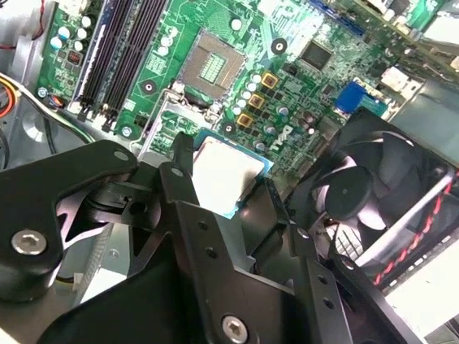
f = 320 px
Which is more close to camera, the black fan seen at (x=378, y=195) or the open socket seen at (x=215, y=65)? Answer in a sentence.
The black fan seen at (x=378, y=195) and the open socket seen at (x=215, y=65) differ in depth, and the closer of them is the black fan.
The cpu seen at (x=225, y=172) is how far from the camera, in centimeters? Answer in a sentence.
Seen from the camera, the cpu seen at (x=225, y=172) lies at a depth of 14.9 cm.
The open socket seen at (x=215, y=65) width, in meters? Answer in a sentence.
The physical width of the open socket seen at (x=215, y=65) comes out to 0.040 m.
